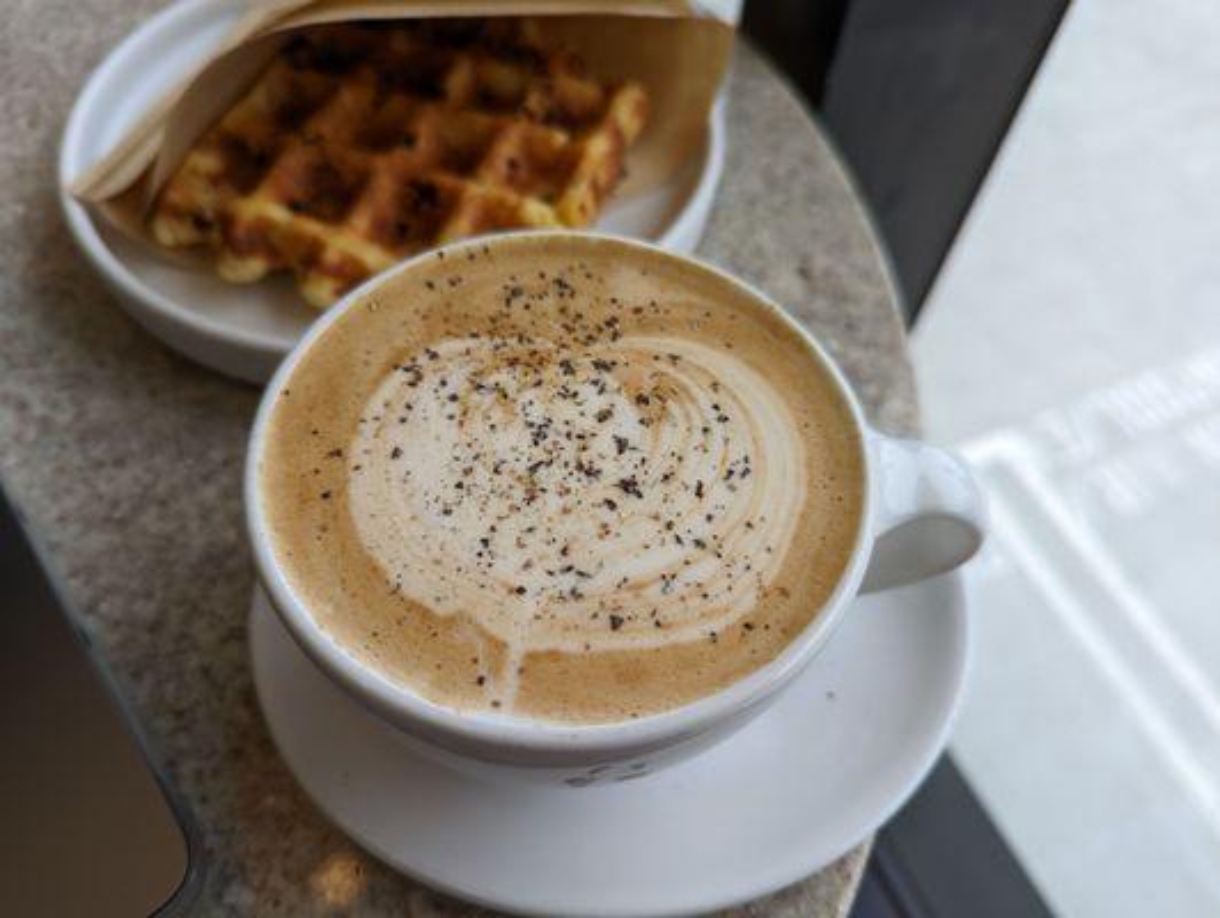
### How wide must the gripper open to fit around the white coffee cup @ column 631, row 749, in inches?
About 4.4 in.

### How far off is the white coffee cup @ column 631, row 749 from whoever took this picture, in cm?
Its depth is about 31.4 cm.

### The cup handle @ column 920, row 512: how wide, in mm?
That'd be about 25 mm.

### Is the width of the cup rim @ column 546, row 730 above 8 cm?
Yes

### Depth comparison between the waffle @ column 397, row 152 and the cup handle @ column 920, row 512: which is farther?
The waffle is farther.

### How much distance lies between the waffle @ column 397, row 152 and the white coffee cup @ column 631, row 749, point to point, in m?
About 0.209 m.

